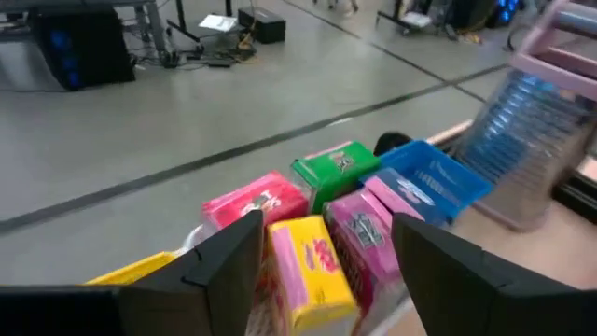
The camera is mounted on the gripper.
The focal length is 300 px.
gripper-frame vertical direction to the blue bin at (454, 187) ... down
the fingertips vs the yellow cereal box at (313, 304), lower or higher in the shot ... higher
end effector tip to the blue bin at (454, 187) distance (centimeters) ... 34.4
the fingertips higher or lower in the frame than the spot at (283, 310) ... higher
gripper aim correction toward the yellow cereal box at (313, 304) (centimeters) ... 0.3 to the left; 6.6 down
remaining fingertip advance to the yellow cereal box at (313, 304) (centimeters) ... 2.9
